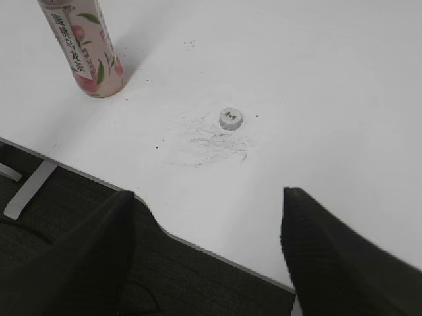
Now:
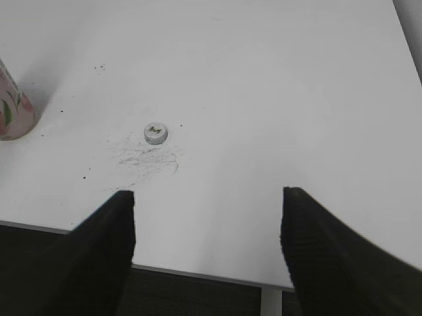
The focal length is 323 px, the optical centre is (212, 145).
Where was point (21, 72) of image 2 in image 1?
[118, 36]
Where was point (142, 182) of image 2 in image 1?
[208, 164]
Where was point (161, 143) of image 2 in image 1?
[234, 129]
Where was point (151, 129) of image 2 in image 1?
[227, 114]
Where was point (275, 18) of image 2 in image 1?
[382, 19]
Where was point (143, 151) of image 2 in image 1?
[215, 134]
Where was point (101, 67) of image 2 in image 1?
[190, 43]
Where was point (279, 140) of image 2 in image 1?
[360, 153]
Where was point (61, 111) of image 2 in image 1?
[147, 80]
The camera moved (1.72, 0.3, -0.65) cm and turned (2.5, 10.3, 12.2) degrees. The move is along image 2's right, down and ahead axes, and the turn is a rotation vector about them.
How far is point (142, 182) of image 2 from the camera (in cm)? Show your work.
In image 1: (208, 164)
Lens distortion: small
Without the rotation = (208, 164) rotated by (-2.5, -10.3, -12.2) degrees = (155, 185)
Shift in x = 155 - 142 = 13 px
Pixels from centre = 155 - 212 = -57 px
Depth = (focal length · move right - pixels from centre · move ahead) / shift = (323 · 1.72 - (-57) · (-0.65)) / 13 = (555.56 - 37.05) / 13 = 518.51 / 13 = 39.9 cm
